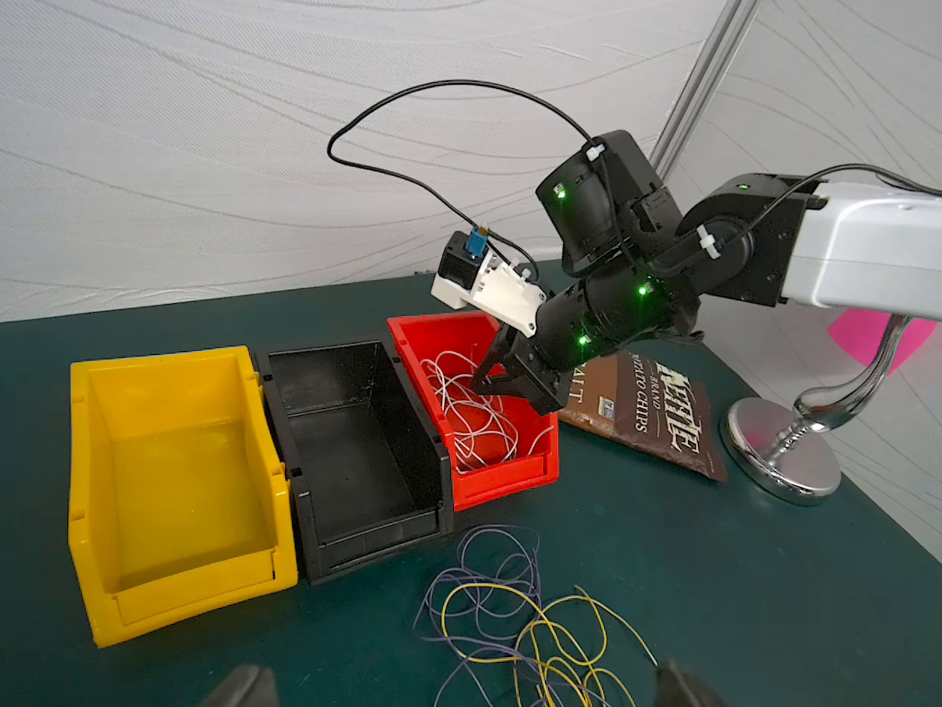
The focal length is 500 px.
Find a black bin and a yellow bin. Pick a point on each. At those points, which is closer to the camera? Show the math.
Black bin: pixel (360, 443), depth ≈ 47.6 cm
Yellow bin: pixel (180, 522), depth ≈ 38.4 cm
Compare the depths: 38.4 < 47.6
Closer to the camera: yellow bin
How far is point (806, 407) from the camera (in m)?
0.591
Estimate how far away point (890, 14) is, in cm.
56.8
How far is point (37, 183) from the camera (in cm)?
42.4
